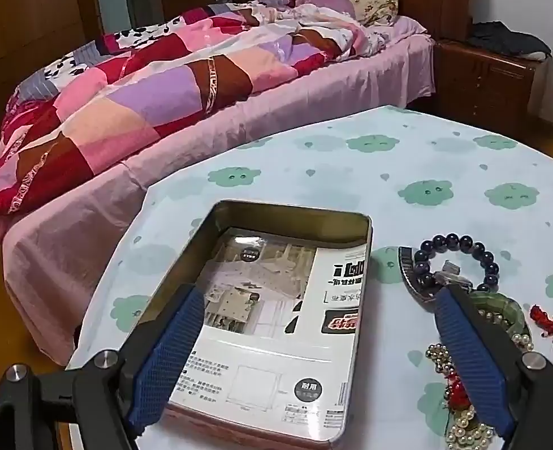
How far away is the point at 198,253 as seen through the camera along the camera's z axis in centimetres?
31.0

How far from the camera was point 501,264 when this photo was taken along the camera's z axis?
0.277 meters

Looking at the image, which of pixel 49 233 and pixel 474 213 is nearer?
pixel 474 213

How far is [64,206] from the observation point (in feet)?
2.382

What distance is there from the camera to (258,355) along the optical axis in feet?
0.822

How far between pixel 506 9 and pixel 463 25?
31.6 centimetres

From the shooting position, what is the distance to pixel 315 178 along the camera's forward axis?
1.363ft

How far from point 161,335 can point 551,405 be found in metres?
0.094

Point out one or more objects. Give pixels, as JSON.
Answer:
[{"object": "pearl strand", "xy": [467, 433]}, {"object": "open metal tin", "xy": [360, 226]}, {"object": "dark bead bracelet", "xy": [459, 243]}]

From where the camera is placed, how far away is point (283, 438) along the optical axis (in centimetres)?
16.8

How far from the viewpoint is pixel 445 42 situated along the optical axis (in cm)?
139.0

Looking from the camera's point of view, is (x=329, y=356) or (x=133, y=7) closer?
(x=329, y=356)

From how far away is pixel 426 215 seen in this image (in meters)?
0.343

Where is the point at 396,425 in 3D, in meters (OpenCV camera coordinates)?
(0.075, 0.136, 0.195)

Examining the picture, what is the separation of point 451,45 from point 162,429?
177.6 centimetres

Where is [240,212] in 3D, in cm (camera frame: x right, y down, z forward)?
(-3.6, -1.2, 34.1)

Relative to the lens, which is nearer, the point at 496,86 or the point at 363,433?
the point at 363,433

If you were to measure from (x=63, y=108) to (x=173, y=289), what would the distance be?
3.246 feet
